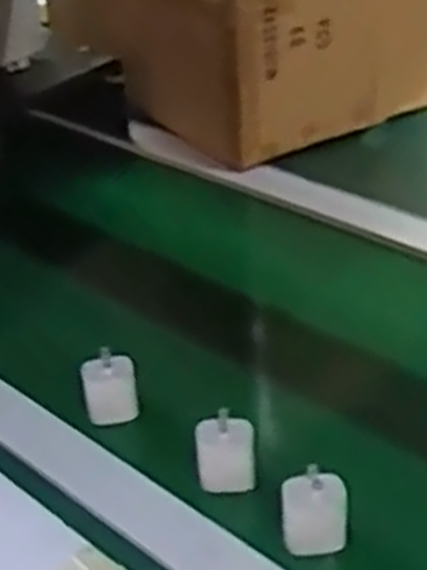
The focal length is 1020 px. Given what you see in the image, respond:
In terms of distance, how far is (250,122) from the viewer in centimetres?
116.2

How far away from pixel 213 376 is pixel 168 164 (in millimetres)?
316

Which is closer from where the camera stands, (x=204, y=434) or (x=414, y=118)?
(x=204, y=434)

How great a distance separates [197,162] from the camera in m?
1.23

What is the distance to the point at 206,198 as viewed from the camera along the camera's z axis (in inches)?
50.49

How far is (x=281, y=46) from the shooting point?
1.13m

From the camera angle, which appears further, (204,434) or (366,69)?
(366,69)

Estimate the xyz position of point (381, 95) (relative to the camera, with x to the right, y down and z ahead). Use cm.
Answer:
(19.8, -22.4, 123.2)

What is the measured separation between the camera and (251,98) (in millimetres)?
1139

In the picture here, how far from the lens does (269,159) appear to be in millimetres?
1187

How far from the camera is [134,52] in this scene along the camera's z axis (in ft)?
3.99

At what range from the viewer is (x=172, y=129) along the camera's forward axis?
4.272ft

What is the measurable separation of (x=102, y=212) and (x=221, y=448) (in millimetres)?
575

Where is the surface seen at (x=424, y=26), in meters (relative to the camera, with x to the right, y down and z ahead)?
(0.242, -0.298, 1.203)

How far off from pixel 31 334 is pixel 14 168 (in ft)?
1.00

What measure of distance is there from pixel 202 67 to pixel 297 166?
16.7cm

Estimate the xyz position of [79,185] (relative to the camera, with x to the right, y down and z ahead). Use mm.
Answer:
(-163, -121, 1230)

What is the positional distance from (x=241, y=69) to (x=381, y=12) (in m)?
0.17

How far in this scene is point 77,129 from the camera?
3.936 ft

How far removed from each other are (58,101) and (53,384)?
37.1cm
